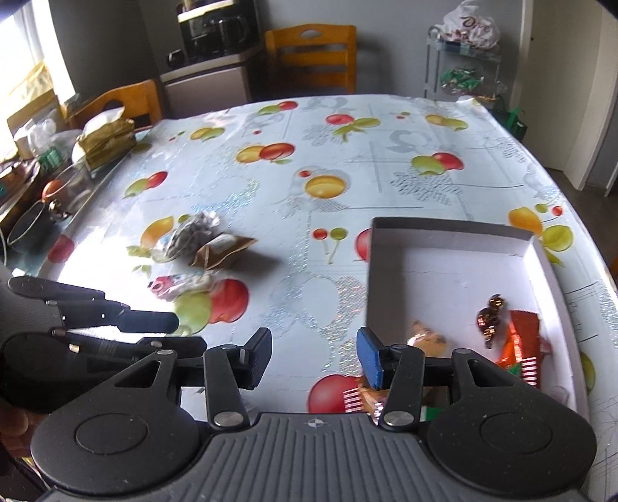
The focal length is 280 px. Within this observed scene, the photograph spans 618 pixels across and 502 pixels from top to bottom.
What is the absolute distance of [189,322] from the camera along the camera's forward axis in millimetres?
269

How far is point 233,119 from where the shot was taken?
1.900 ft

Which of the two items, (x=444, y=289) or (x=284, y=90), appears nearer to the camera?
(x=444, y=289)

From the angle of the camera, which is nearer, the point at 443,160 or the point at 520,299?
the point at 520,299

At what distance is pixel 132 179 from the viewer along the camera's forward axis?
1.556 feet

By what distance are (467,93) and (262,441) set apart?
60.38 inches

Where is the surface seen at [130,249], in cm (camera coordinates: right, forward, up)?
(-26.2, 34.8, 2.1)

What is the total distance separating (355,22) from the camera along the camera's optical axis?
1.02m

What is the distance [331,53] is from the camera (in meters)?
1.09

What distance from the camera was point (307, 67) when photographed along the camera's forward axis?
3.848ft

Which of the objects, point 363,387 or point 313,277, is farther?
point 313,277

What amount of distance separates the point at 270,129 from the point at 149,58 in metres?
1.38

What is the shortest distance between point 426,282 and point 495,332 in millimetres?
85

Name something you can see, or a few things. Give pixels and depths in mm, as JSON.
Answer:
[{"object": "golden-brown packet", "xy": [427, 340], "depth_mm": 191}, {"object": "orange wrapper", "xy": [520, 340], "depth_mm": 182}, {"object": "foil-wrapped brown candy", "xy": [490, 319], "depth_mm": 217}, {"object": "table", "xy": [386, 128], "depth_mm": 484}, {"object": "white cardboard box", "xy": [447, 228], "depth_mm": 275}]

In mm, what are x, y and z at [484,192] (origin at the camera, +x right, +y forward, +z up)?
(241, 349, 103)

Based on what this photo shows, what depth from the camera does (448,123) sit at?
0.49m

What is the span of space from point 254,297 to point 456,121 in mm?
531

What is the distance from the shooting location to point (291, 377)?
227mm
